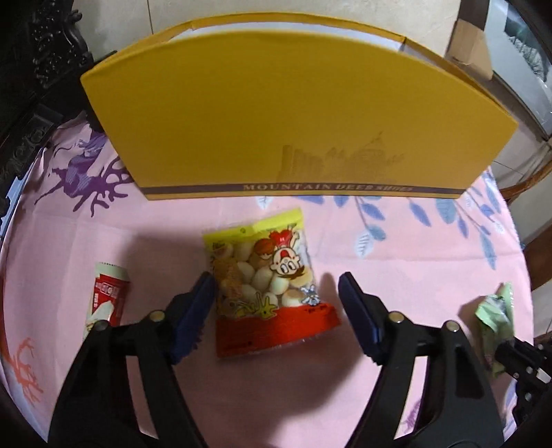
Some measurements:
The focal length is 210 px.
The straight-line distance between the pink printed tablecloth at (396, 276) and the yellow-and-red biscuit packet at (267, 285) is 0.094 meters.
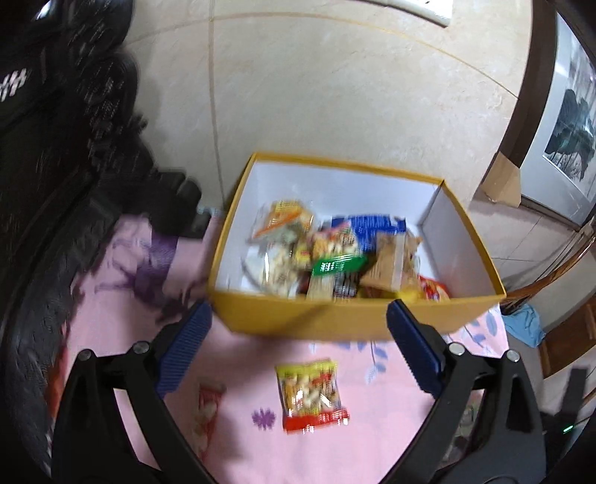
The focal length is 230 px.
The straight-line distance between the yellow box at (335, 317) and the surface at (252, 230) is 0.202 meters.
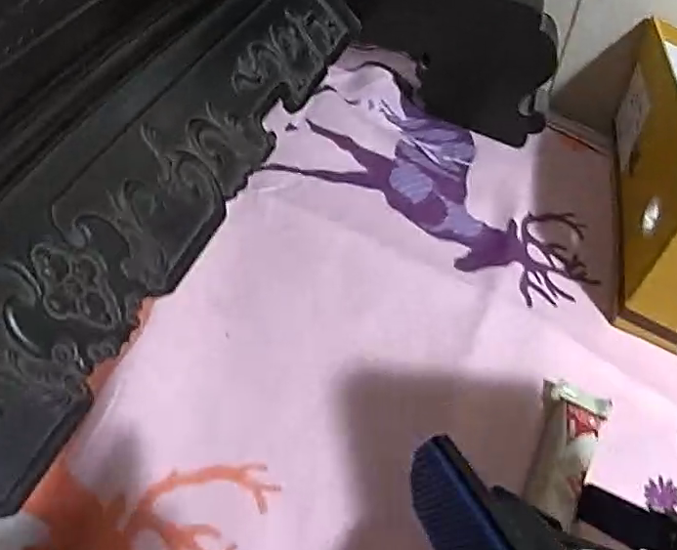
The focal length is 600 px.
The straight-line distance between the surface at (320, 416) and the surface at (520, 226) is 0.195 meters.
